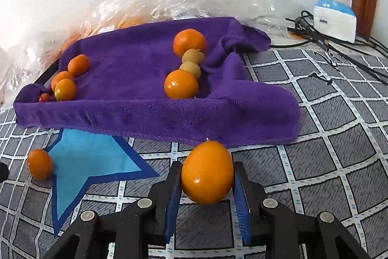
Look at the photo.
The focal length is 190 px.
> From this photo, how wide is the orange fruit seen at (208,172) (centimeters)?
Approx. 3.0 cm
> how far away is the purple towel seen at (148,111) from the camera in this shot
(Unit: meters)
Approx. 0.144 m
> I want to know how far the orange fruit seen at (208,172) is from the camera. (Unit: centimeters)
Approx. 10.1 cm
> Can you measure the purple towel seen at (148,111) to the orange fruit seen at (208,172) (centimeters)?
Approx. 7.2 cm
